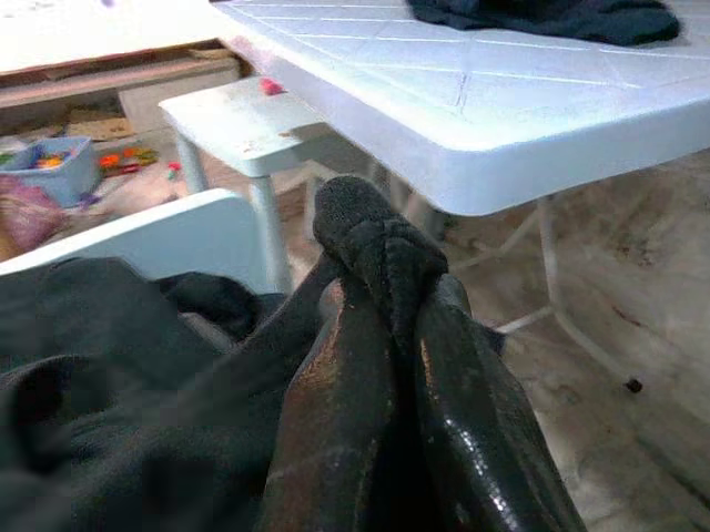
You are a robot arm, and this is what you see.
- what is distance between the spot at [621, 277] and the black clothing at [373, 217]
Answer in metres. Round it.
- 1.29 metres.
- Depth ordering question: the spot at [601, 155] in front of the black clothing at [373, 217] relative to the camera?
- No.
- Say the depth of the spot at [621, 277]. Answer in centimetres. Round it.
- 118 centimetres.
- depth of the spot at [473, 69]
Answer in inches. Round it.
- 14 inches.
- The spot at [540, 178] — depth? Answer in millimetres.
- 260 millimetres.
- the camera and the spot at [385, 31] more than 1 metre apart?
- No.
